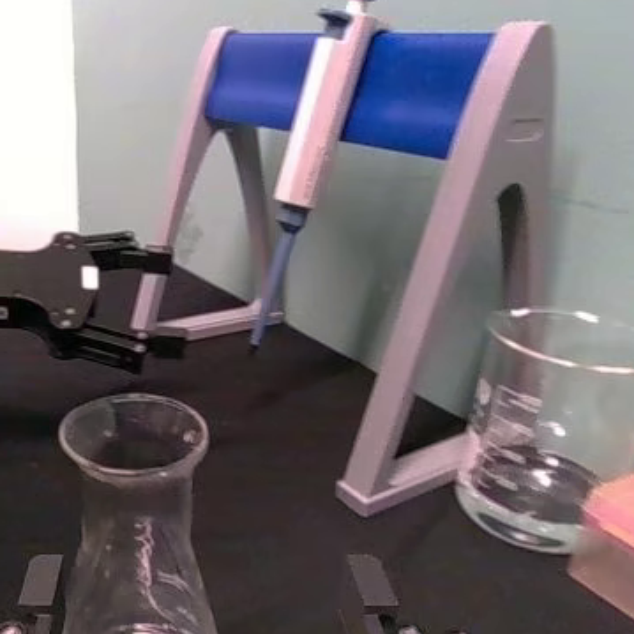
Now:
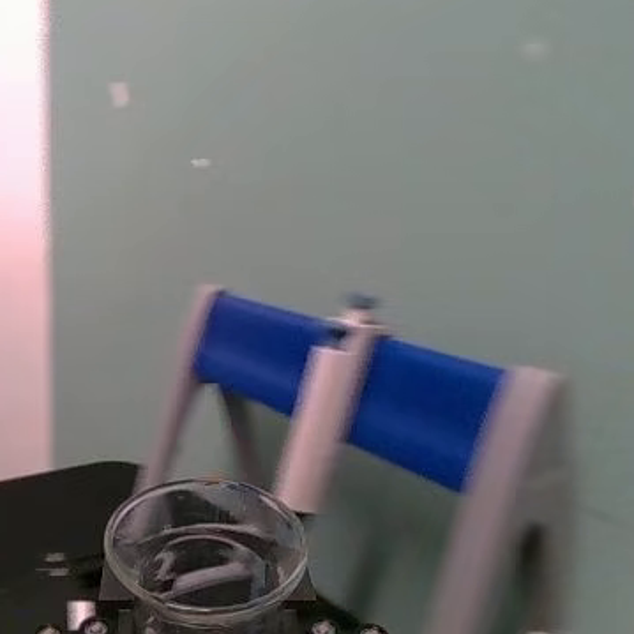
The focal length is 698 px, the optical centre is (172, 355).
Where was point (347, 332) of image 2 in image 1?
[345, 20]
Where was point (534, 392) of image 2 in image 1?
[521, 44]
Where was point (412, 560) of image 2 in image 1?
hidden
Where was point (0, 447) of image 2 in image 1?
hidden
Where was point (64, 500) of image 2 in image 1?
hidden
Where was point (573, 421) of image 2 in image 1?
[565, 114]
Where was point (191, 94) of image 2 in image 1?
out of view
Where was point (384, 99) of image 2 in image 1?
out of view
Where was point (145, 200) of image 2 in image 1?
out of view
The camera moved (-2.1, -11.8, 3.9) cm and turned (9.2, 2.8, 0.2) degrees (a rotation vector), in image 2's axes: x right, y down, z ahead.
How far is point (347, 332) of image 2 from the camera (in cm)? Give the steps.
In image 1: (345, 20)
Lens distortion: small
With the camera's turn undone = (345, 20) rotated by (-9.2, -2.8, -0.2) degrees = (299, 151)
Parallax in y = 151 - 332 = -181 px
Pixels from centre = 151 - 355 = -204 px
Depth = (focal length * move down - pixels from centre * move ahead) / parallax = (698 * (-11.8) - (-204) * 3.9) / (-181) = (-8236.4 - (-795.6)) / (-181) = -7440.8 / (-181) = 41.1 cm
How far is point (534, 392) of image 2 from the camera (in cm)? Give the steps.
In image 1: (521, 44)
Lens distortion: small
With the camera's turn undone = (521, 44) rotated by (-9.2, -2.8, -0.2) degrees = (461, 174)
Parallax in y = 174 - 392 = -218 px
Pixels from centre = 174 - 355 = -181 px
Depth = (focal length * move down - pixels from centre * move ahead) / parallax = (698 * (-11.8) - (-181) * 3.9) / (-218) = (-8236.4 - (-705.9)) / (-218) = -7530.5 / (-218) = 34.5 cm
